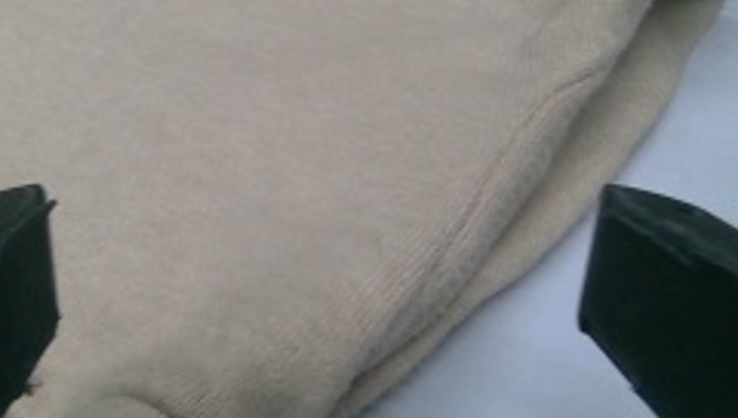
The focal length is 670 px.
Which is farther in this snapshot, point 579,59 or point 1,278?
point 579,59

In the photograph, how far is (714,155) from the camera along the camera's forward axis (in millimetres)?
226

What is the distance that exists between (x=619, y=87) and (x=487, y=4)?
67mm

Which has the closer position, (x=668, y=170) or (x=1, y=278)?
(x=1, y=278)

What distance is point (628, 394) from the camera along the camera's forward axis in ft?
0.527

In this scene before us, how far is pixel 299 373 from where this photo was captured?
138 millimetres

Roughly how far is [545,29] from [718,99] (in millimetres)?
62

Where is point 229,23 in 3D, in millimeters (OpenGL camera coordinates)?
(-60, 80, -280)

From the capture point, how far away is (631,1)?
9.06 inches

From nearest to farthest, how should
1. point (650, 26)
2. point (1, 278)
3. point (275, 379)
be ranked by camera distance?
point (1, 278) → point (275, 379) → point (650, 26)

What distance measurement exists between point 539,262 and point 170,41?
176 mm

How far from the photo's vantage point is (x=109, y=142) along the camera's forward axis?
0.227m

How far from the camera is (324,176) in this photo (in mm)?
206

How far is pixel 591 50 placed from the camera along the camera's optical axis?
0.219m

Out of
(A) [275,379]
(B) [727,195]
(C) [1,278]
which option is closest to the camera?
(C) [1,278]

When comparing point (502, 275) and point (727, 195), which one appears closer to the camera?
point (502, 275)

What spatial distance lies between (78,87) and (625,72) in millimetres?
202

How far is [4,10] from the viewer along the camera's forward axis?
0.296 meters

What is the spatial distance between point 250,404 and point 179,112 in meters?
0.141

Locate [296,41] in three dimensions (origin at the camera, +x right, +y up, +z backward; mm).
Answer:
(-30, 68, -269)

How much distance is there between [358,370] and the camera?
0.150 meters

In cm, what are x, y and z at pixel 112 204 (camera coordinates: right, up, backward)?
(-8.1, 0.1, -20.2)
